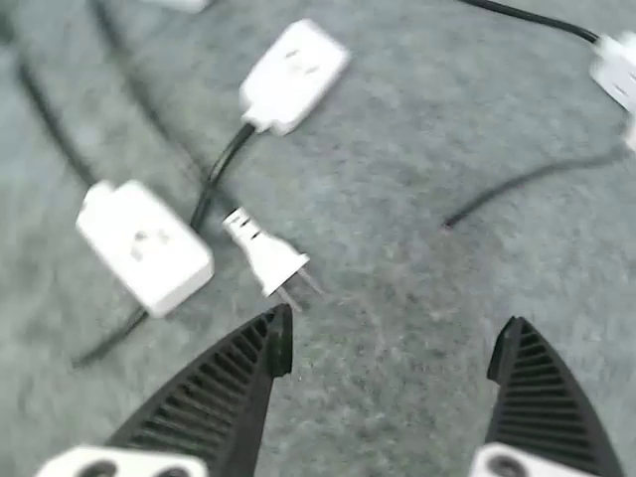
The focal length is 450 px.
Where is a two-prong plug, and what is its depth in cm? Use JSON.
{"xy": [266, 256], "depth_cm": 19.8}
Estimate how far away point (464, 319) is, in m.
0.230
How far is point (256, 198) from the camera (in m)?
0.214
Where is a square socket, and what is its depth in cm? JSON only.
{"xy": [144, 247], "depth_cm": 17.1}
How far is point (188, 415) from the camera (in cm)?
8.5
